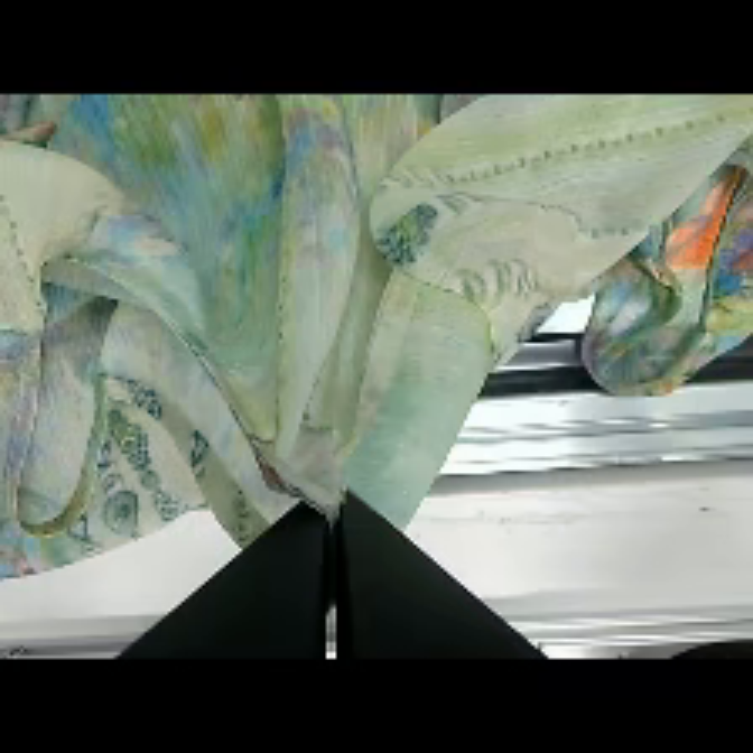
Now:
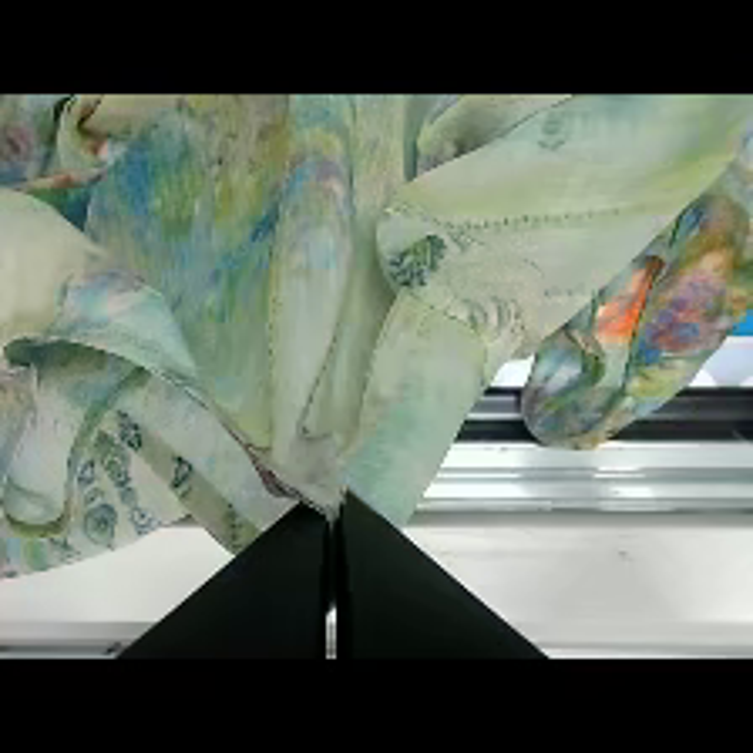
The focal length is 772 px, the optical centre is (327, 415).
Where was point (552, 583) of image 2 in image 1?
[625, 545]
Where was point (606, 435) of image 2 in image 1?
[682, 378]
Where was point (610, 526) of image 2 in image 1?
[687, 479]
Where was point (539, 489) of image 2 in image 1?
[607, 442]
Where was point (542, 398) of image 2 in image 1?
[606, 341]
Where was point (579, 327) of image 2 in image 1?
[651, 256]
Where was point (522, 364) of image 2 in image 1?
[580, 306]
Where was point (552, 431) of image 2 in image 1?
[620, 378]
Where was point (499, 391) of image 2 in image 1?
[555, 337]
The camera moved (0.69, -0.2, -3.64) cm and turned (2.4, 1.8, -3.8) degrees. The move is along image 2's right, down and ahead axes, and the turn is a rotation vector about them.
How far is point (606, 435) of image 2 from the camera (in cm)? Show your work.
Match in image 1: (682, 378)
Lens distortion: small
Without the rotation = (682, 378) rotated by (-2.4, -1.8, 3.8) degrees = (653, 433)
Shift in x = 653 − 606 = 47 px
Pixels from centre = 653 − 327 = 326 px
Depth = (focal length × move right − pixels from centre × move ahead) ÷ shift = (772 × 0.69 − 326 × (-3.64)) ÷ 47 = (532.68 − (-1186.64)) ÷ 47 = 1719.32 ÷ 47 = 36.6 cm
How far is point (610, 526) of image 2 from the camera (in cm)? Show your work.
Match in image 1: (687, 479)
Lens distortion: small
Without the rotation = (687, 479) rotated by (-2.4, -1.8, 3.8) degrees = (654, 533)
Shift in x = 654 − 610 = 44 px
Pixels from centre = 654 − 327 = 327 px
Depth = (focal length × move right − pixels from centre × move ahead) ÷ shift = (772 × 0.69 − 327 × (-3.64)) ÷ 44 = (532.68 − (-1190.28)) ÷ 44 = 1722.96 ÷ 44 = 39.2 cm
